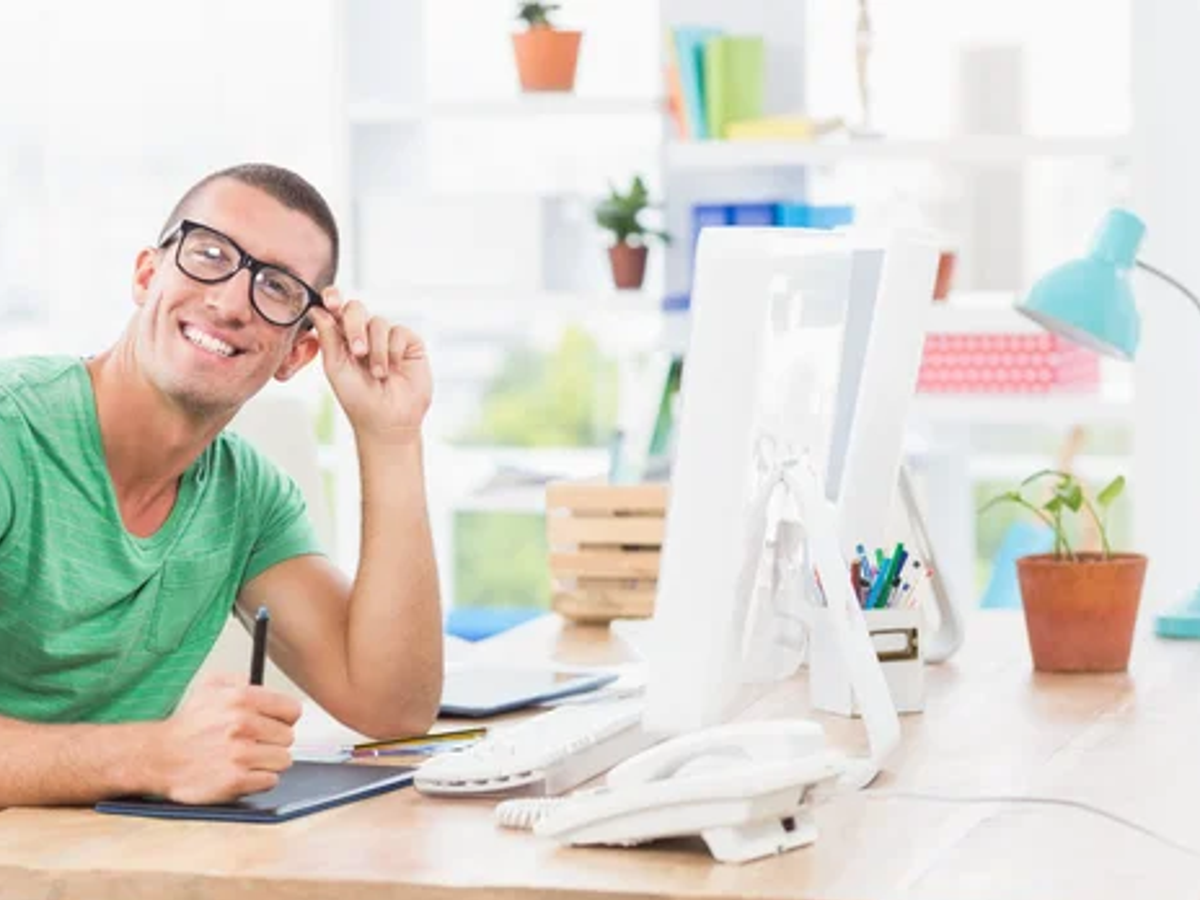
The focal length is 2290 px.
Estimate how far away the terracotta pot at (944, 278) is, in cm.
432.0
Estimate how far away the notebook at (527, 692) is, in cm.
227.3
